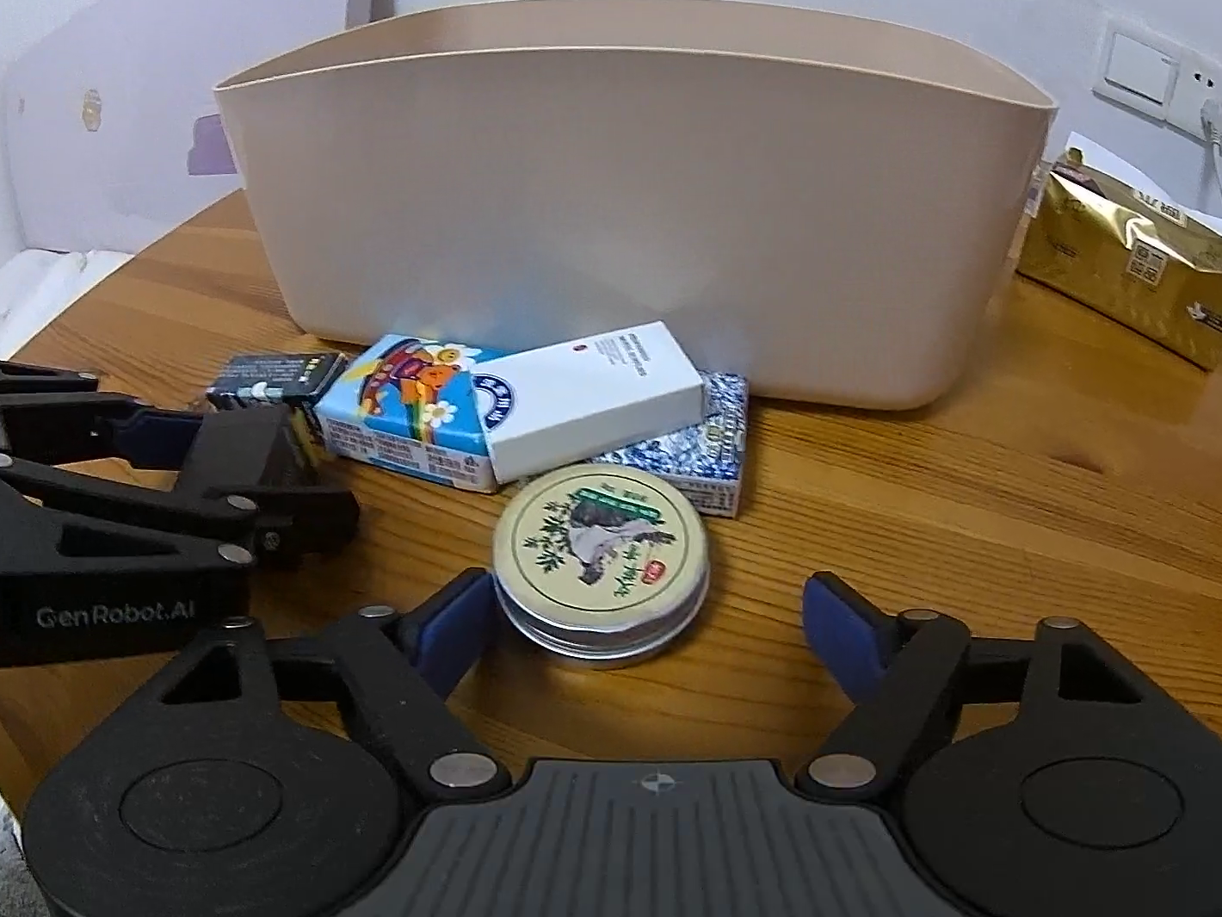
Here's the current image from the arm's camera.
**Question:** To reach the beige plastic bin at column 803, row 188, which way would the gold foil pack need to slide across the image, right or left?
**Answer:** left

**Question:** Keeping the beige plastic bin at column 803, row 188 where it is, which way must the white box at column 550, row 406 be moved to reach it, right or left?
**Answer:** right

**Question:** Against the beige plastic bin at column 803, row 188, is the gold foil pack farther from or nearer to the camera? Reply farther or closer.
**Answer:** farther

**Question:** Taking the round tin at column 602, row 569 as the fixed target, in which direction, right or left, must the gold foil pack travel within the frame?
**Answer:** left

**Question:** In screen terms, is the white box at column 550, row 406 up or down from the round tin at column 602, row 569?
**Answer:** up

